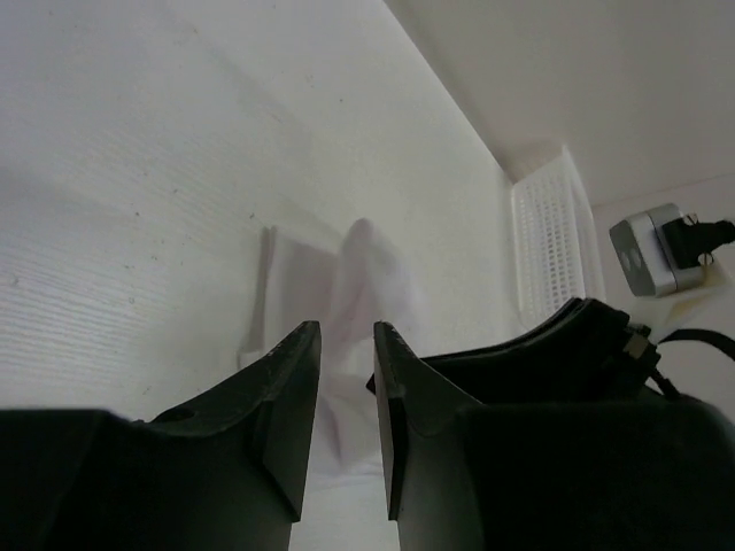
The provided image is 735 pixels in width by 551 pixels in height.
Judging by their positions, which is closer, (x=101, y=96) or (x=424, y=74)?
(x=101, y=96)

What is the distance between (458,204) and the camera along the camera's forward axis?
59.3 cm

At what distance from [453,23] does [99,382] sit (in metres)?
0.585

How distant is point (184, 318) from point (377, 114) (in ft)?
1.014

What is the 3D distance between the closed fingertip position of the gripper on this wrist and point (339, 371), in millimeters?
187

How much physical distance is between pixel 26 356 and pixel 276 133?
0.708 ft

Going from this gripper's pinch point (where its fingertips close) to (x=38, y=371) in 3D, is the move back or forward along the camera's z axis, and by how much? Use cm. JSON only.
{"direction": "forward", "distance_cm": 3.5}

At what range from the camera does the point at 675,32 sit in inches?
21.94

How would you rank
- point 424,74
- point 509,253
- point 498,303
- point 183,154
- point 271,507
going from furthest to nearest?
1. point 509,253
2. point 498,303
3. point 424,74
4. point 183,154
5. point 271,507

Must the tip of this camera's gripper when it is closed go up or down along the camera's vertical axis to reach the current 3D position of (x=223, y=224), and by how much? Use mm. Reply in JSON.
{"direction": "up", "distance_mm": 52}

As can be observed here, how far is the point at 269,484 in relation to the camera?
0.077 metres

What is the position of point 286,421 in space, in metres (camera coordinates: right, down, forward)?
(-0.015, 0.029, 0.093)

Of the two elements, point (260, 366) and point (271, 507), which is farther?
point (260, 366)

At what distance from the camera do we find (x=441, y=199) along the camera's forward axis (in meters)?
0.550

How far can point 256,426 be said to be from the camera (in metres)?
0.070

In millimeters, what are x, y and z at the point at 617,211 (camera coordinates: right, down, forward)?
(524, -142, 900)

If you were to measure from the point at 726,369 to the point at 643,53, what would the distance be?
0.510 m

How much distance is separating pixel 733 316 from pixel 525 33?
0.573 metres

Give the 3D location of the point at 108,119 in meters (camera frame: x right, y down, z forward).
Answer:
(-0.129, -0.083, 0.228)

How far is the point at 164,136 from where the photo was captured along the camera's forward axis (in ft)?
0.829

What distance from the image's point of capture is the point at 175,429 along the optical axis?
0.208 feet

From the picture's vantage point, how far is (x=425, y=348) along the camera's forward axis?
45.2cm

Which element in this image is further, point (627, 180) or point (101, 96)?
point (627, 180)

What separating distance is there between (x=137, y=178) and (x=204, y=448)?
22.5 cm

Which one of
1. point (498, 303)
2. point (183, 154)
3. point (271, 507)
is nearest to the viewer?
point (271, 507)

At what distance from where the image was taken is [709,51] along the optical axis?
1.891ft

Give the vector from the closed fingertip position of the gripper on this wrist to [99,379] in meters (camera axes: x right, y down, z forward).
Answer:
(-0.114, 0.028, 0.053)
